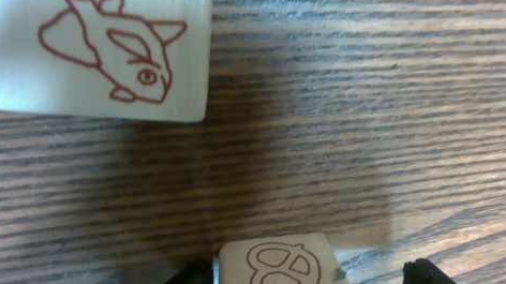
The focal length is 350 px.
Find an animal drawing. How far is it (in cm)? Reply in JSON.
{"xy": [103, 38], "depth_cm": 4.9}
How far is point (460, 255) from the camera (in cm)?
11.7
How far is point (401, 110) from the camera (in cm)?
9.6
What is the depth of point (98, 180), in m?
0.083
